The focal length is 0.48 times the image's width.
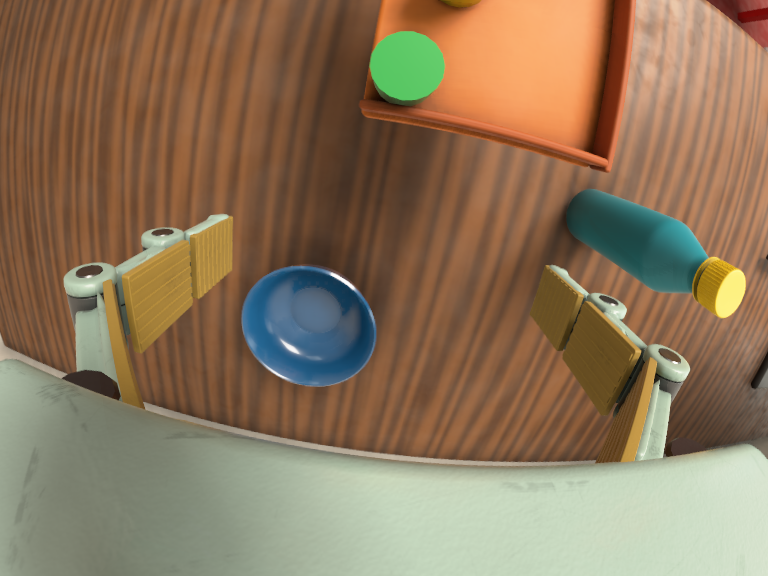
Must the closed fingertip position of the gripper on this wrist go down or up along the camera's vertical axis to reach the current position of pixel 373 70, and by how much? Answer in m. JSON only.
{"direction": "up", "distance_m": 0.085}

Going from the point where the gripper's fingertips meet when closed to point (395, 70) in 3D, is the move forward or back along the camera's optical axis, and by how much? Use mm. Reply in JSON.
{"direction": "back", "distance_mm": 54}

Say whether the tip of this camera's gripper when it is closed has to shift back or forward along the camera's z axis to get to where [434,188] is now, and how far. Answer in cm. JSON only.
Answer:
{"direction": "forward", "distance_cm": 13.1}

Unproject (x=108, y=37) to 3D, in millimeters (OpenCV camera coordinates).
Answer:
(-305, -277, 258)

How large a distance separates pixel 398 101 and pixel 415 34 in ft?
0.113

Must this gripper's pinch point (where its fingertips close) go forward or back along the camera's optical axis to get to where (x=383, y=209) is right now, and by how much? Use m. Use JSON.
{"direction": "forward", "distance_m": 0.140}

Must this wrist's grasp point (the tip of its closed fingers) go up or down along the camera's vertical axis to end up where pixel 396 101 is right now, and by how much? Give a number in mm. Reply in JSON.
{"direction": "up", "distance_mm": 79}

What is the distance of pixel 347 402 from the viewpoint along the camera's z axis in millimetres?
433

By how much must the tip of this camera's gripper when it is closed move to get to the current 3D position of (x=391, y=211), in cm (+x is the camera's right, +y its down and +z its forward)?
(0.5, -6.0, 14.1)

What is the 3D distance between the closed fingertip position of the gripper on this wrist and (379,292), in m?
0.175

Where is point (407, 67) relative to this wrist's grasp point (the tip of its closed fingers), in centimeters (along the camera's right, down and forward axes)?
(0.8, -8.7, -5.5)

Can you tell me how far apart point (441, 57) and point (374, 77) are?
0.032 metres

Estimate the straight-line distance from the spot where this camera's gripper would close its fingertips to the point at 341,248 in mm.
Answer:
164

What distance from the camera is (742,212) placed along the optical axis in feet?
1.046

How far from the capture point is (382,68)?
145 millimetres

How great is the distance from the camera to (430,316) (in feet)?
1.259

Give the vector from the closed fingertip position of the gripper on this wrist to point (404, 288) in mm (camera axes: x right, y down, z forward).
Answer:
(19, 13, 172)

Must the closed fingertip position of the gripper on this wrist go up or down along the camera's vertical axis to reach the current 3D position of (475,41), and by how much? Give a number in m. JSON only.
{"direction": "up", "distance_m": 0.122}

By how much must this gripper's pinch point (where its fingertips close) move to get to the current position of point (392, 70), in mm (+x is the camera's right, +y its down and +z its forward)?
(2, -85, -54)

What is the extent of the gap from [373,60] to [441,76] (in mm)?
31
